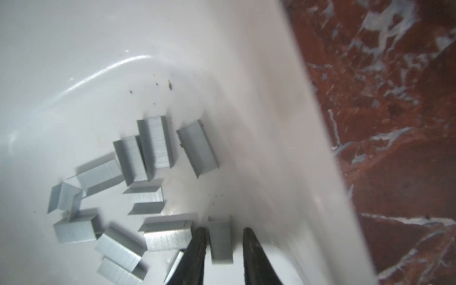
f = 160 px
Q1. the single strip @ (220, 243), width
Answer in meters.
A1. ~0.013 metres

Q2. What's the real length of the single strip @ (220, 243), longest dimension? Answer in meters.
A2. ~0.030 metres

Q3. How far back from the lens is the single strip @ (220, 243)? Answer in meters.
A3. ~0.095 metres

